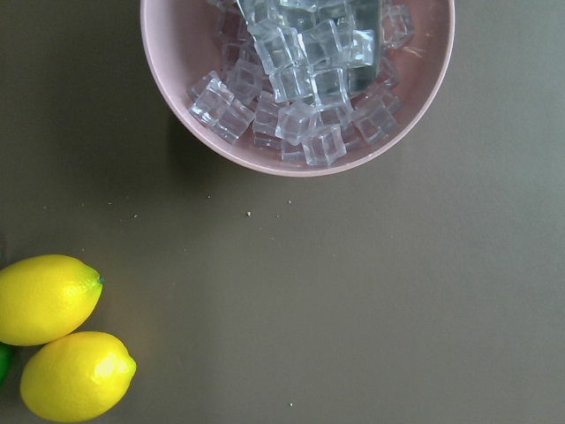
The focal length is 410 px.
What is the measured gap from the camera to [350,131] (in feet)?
0.955

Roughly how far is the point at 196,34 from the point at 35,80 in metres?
0.150

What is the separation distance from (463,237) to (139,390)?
32.6 centimetres

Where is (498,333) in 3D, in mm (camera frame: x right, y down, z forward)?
(200, 114, 380)

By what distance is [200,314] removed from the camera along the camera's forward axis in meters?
0.366

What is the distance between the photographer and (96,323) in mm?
362

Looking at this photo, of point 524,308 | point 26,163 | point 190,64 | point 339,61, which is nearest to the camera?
point 339,61

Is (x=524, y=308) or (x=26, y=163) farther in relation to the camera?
(x=524, y=308)

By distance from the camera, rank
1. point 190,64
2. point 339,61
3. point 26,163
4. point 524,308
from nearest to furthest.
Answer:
point 339,61 < point 190,64 < point 26,163 < point 524,308

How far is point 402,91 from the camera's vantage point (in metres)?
0.308

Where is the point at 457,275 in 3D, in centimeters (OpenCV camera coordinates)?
(16.0, 5.9, 37.5)

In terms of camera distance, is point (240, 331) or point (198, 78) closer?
point (198, 78)

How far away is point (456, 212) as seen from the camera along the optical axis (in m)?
0.372

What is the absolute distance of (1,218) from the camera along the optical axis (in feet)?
1.158

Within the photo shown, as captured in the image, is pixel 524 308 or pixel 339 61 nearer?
pixel 339 61

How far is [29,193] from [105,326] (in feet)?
0.439

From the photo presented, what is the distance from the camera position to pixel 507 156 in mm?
371

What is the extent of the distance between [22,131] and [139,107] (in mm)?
102

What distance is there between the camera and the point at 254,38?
0.905 feet

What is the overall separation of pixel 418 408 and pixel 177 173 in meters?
0.308

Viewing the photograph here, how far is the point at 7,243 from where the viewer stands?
354mm

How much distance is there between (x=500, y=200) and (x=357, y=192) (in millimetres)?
133

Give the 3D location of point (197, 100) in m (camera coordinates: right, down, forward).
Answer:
(-0.061, -0.078, 0.289)
